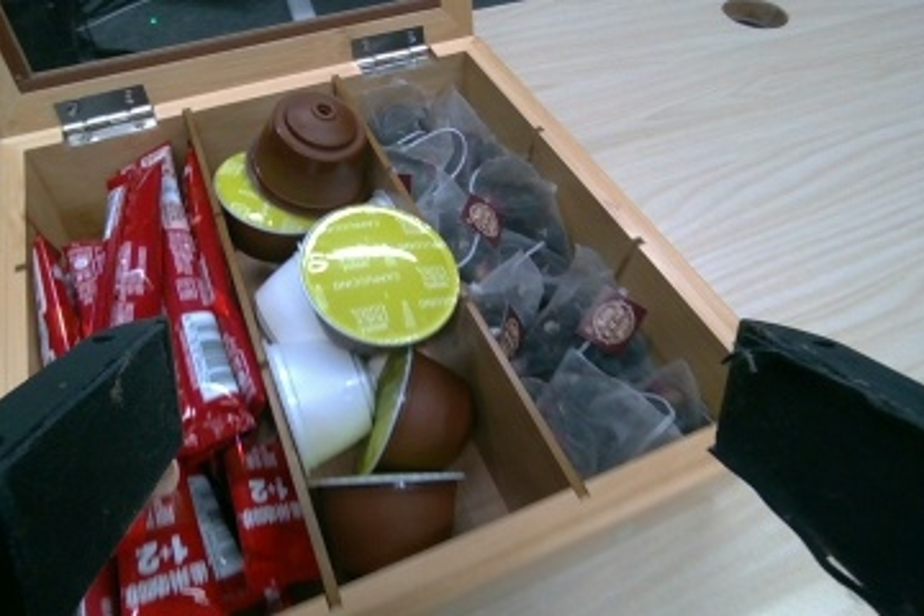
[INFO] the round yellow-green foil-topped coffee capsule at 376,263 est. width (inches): 2
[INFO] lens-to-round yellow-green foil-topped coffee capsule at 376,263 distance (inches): 7
